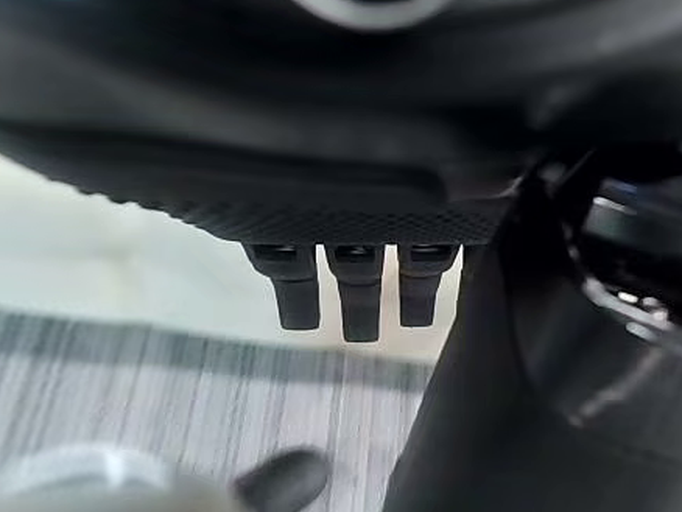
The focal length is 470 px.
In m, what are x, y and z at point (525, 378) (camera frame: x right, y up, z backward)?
(0.024, -0.016, -0.059)

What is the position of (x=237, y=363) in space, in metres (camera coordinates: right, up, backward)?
(-0.144, -0.154, -0.689)

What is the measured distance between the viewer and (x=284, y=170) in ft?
0.208

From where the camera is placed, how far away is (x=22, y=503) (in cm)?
21.7

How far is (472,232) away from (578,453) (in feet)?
0.125

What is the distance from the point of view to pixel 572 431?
0.056m

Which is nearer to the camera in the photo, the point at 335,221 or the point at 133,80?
the point at 133,80

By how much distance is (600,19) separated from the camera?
0.044m

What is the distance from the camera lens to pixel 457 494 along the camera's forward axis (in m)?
0.069

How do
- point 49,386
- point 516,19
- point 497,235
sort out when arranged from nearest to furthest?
point 516,19
point 497,235
point 49,386

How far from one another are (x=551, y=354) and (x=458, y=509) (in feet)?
0.101

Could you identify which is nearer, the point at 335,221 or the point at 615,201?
the point at 615,201

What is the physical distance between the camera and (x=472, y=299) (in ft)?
0.233

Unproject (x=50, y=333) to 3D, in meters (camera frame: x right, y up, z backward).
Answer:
(-0.373, -0.105, -0.673)

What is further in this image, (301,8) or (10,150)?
(10,150)

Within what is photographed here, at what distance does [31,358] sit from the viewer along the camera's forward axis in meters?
0.657

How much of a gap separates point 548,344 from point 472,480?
0.083 feet

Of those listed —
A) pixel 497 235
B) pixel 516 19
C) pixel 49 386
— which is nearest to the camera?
pixel 516 19

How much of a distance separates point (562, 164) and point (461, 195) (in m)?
0.014

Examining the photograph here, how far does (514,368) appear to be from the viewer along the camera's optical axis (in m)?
0.061

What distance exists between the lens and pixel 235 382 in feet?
2.219

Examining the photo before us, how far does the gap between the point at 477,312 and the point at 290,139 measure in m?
0.036
